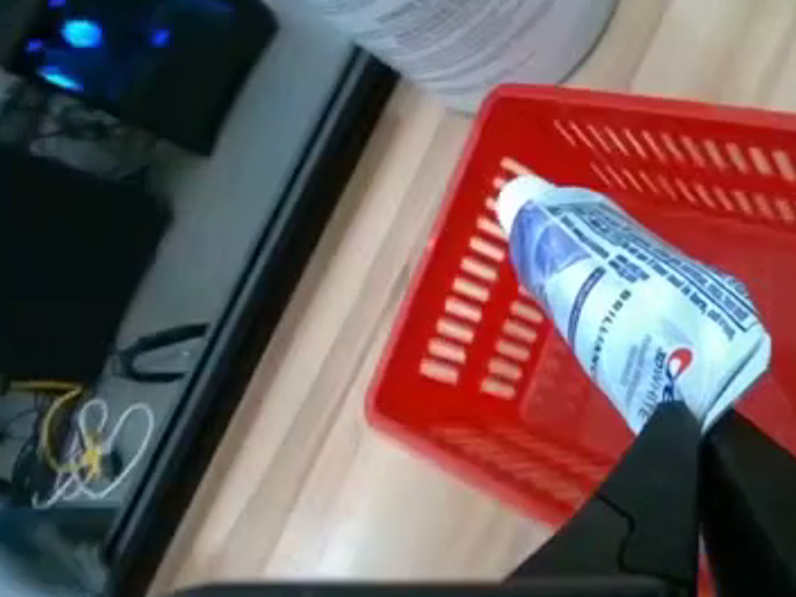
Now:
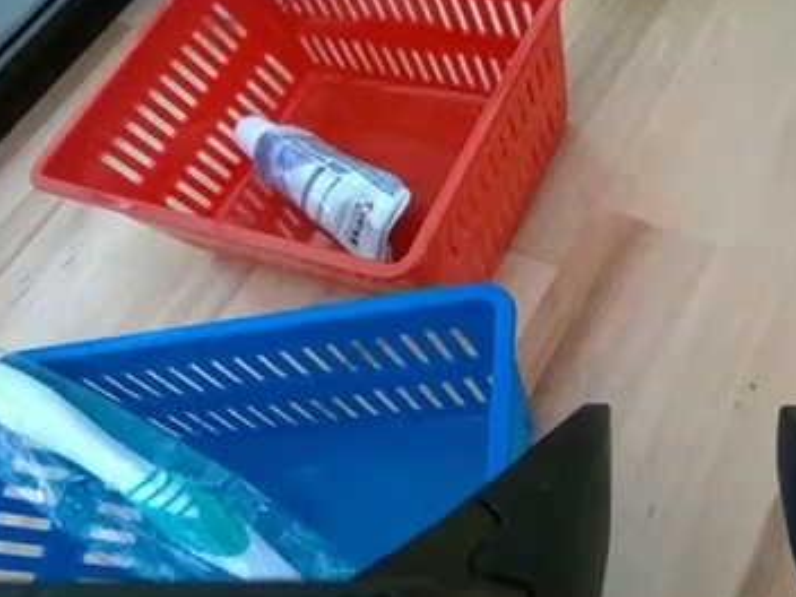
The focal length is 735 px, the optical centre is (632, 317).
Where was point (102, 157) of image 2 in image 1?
[421, 367]
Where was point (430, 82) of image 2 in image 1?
[753, 217]
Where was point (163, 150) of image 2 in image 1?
[471, 339]
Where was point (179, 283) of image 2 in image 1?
hidden
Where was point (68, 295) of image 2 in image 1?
[402, 457]
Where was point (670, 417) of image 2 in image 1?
out of view
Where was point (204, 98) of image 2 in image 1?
[504, 264]
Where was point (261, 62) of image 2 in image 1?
hidden
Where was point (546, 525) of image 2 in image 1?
on the gripper
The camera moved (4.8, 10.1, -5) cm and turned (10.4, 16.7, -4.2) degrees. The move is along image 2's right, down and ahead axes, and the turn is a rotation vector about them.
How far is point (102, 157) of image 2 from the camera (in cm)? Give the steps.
Match in image 1: (421, 367)
Lens distortion: small
Without the rotation = (421, 367) rotated by (-10.4, -16.7, 4.2) degrees = (139, 495)
Shift in y = 495 − 157 = 338 px
Pixels from centre = 495 − 317 = 178 px
Depth = (focal length × move down − pixels from centre × move ahead) ÷ shift = (735 × 10.1 − 178 × (-5)) ÷ 338 = (7423.5 − (-890)) ÷ 338 = 8313.5 ÷ 338 = 24.6 cm
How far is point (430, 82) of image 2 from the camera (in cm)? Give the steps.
Match in image 1: (753, 217)
Lens distortion: small
Without the rotation = (753, 217) rotated by (-10.4, -16.7, 4.2) degrees = (539, 353)
Shift in y = 353 − 82 = 271 px
Pixels from centre = 353 − 317 = 36 px
Depth = (focal length × move down − pixels from centre × move ahead) ÷ shift = (735 × 10.1 − 36 × (-5)) ÷ 271 = (7423.5 − (-180)) ÷ 271 = 7603.5 ÷ 271 = 28.1 cm
